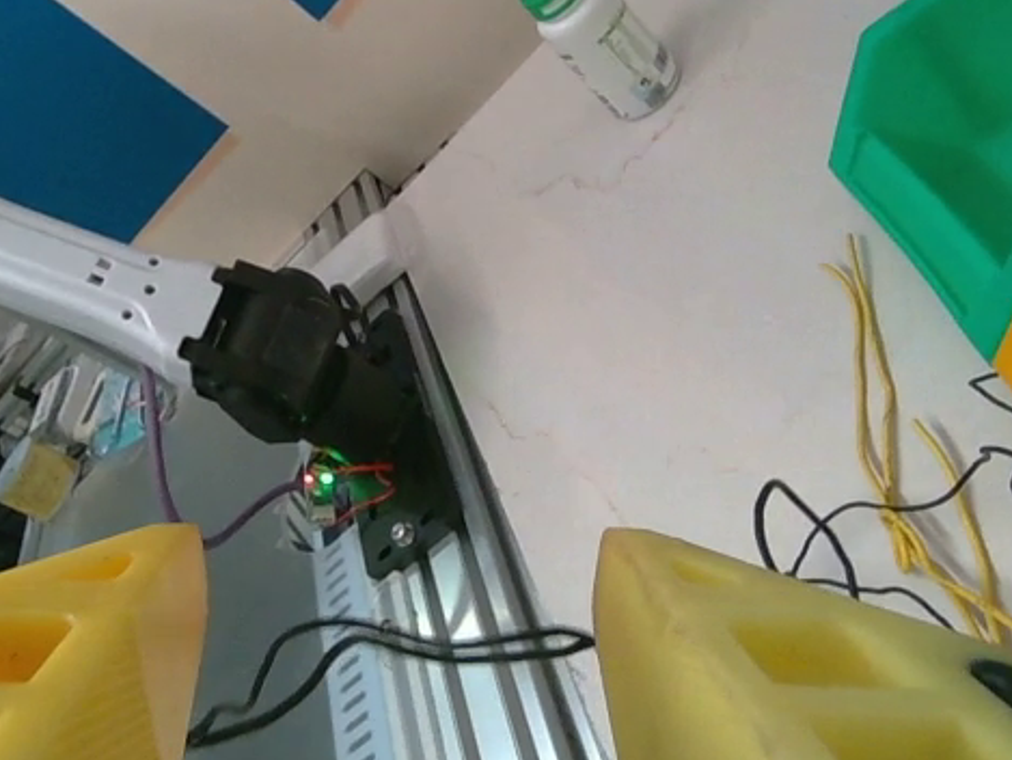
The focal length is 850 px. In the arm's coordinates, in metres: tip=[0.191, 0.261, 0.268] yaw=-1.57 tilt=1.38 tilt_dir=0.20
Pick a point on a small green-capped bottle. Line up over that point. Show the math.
Small green-capped bottle: at (598, 37)
Spot straight below the gripper: below the image
Gap right in the image ≈ -0.021 m
Gap up in the image ≈ 0.405 m
Image right, in the arm's axes = (cos(yaw), sin(yaw)) = (cos(-1.57), sin(-1.57)) = (0.001, -1.000)
Image up, in the arm's axes = (-sin(yaw), cos(yaw)) = (1.000, 0.001)
Move = gap right × image right + gap up × image up = -0.021 × (0.001, -1.000) + 0.405 × (1.000, 0.001) = (0.405, 0.021) m
Target = tip + move = (0.191, 0.261) + (0.405, 0.021) = (0.596, 0.282) m
Distance to move = √(0.405² + 0.021²) = 0.406 m
Lined up before the move (within 0.02 m)? 0.406 ≥ 0.02, so no
